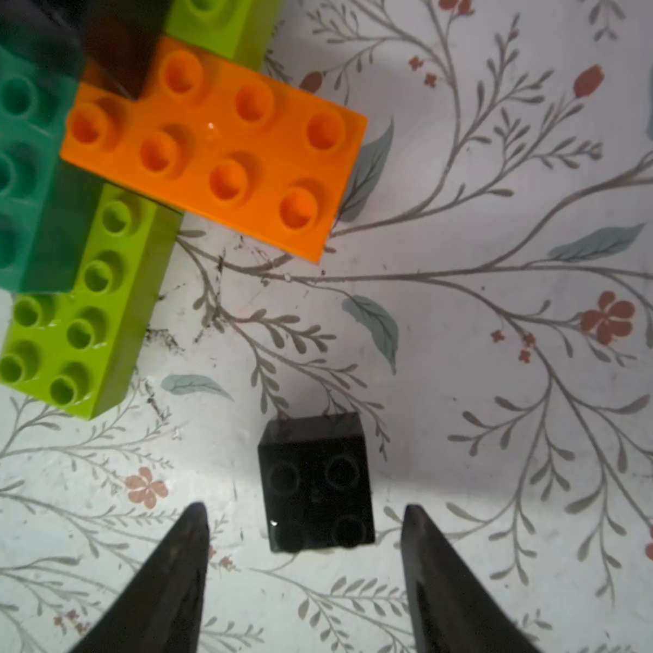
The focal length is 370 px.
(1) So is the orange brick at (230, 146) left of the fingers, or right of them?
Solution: Left.
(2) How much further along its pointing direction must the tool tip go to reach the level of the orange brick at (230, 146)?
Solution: Roughly 2.5 centimeters.
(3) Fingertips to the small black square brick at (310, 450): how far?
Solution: Roughly 1.9 centimeters.
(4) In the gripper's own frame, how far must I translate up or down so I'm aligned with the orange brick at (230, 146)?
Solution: Up by 8.4 centimeters.
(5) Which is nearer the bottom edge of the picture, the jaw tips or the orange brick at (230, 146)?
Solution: The jaw tips.
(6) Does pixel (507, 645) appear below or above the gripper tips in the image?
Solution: Below.
